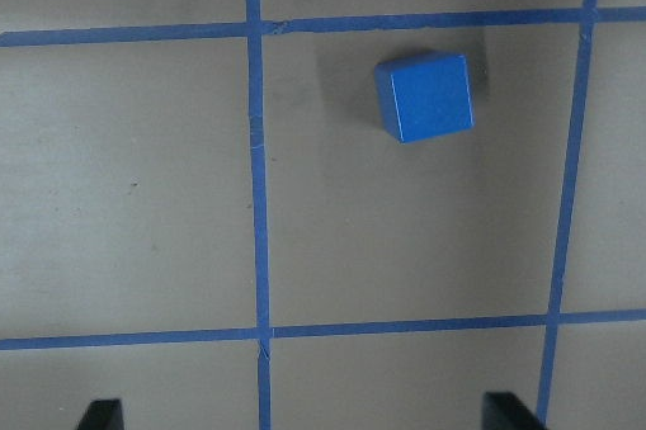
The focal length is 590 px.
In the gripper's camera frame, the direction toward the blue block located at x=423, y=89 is up.
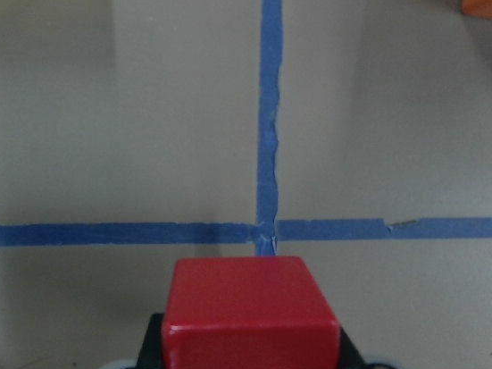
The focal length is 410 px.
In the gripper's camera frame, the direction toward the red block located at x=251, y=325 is up.
